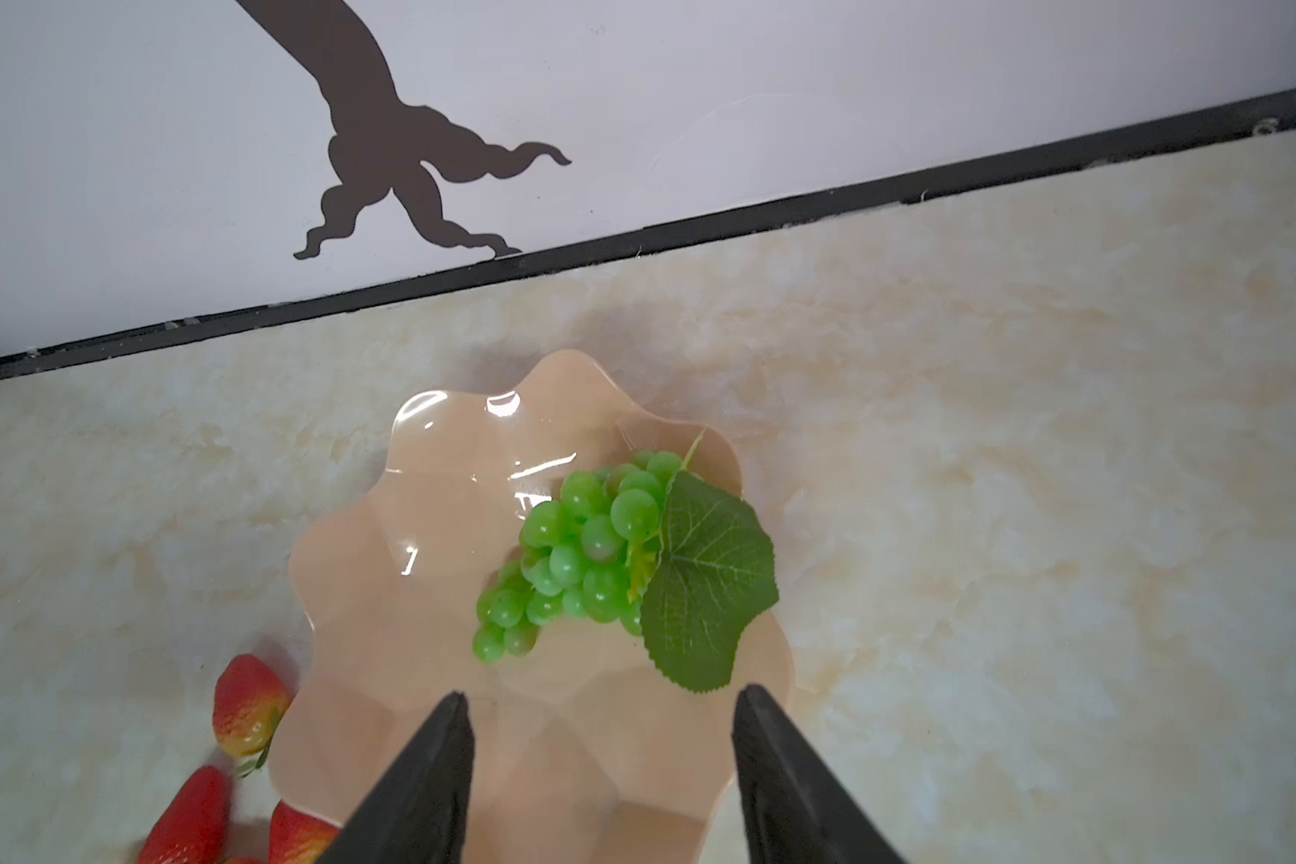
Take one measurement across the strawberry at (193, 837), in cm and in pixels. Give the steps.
Physical size ≈ 4.0 cm
Edges: (162, 815), (220, 857)
Size in pixels = √((220 - 162)² + (857 - 815)²) = 72 px
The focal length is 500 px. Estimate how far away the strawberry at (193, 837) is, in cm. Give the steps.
Depth = focal length · physical size / size in pixels = 500 · 4.0 / 72 = 27.8 cm
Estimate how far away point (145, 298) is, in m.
0.474
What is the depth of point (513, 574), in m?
0.297
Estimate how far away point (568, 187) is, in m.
0.382
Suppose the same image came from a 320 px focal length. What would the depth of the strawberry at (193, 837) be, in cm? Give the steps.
Depth = focal length · physical size / size in pixels = 320 · 4.0 / 72 = 17.8 cm
